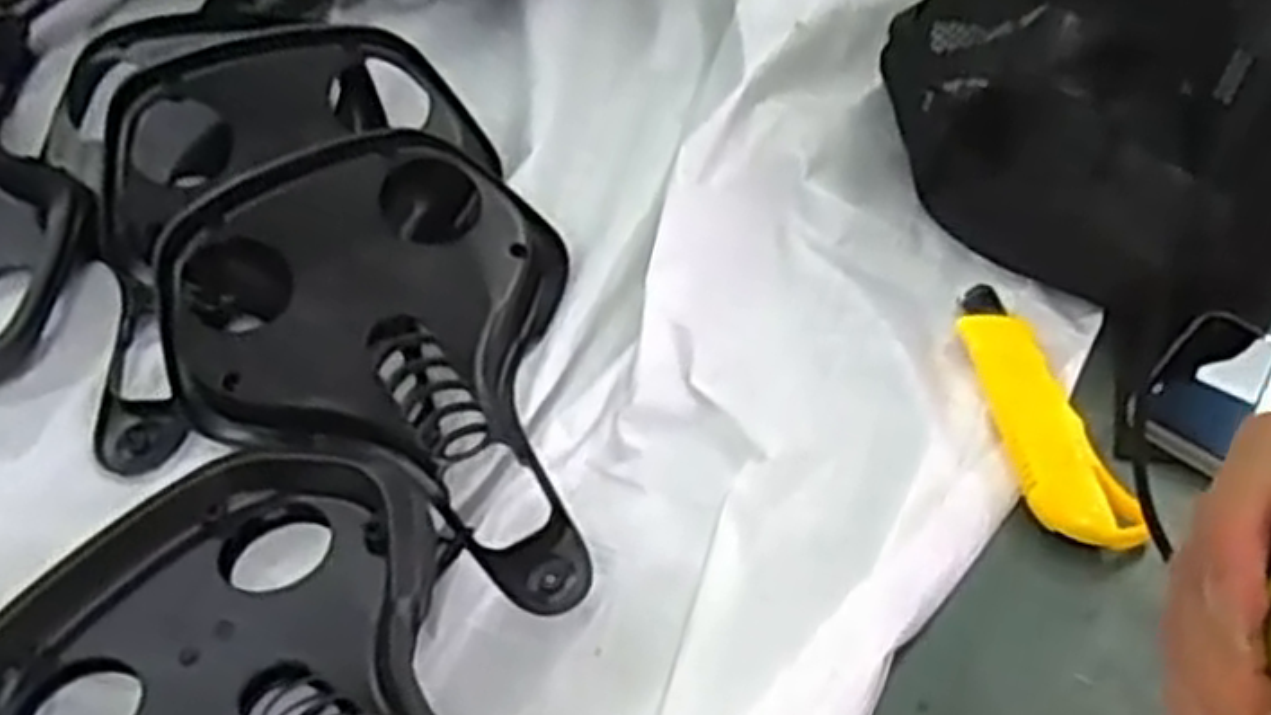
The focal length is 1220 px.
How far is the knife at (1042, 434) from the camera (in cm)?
54.3
